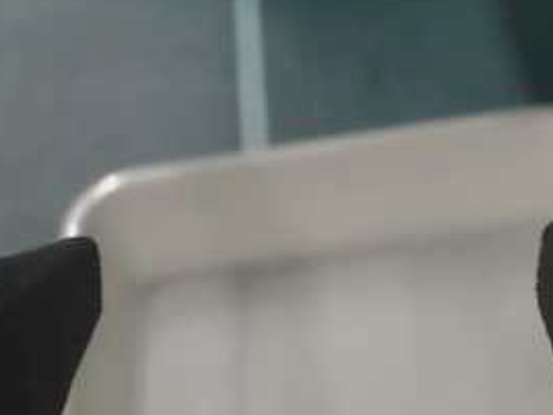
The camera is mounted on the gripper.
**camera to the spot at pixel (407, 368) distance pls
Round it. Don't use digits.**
forty-eight centimetres

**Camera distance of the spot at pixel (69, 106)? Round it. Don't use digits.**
sixty-two centimetres

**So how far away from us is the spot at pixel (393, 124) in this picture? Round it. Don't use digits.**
fifty-eight centimetres

